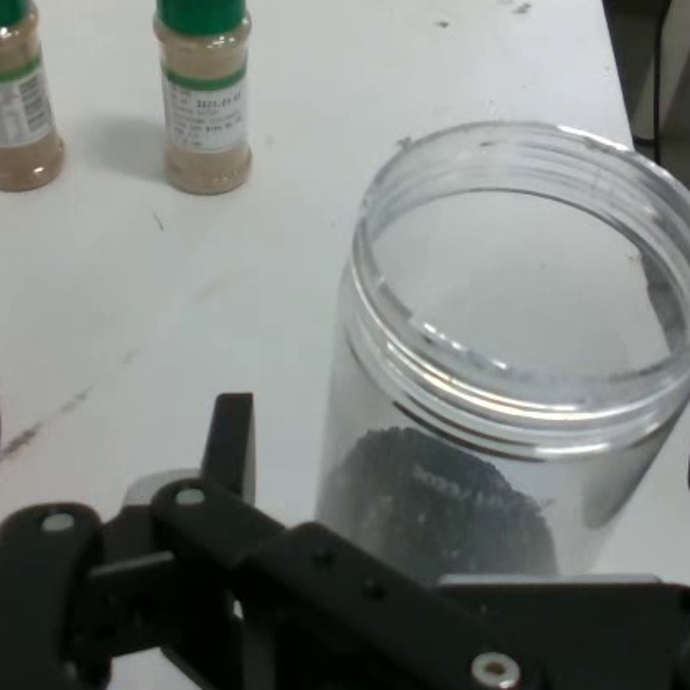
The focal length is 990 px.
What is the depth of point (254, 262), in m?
0.399
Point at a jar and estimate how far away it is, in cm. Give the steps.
Location: (536, 279)
Endpoints: (338, 313), (684, 405)
Apparent size = sqrt((684 - 338)^2 + (405 - 313)^2) = 358 px
Physical size ≈ 5.9 cm
Depth = focal length * physical size / apparent size = 990 * 5.9 / 358 = 16.3 cm
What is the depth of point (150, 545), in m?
0.136
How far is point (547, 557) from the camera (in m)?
0.186
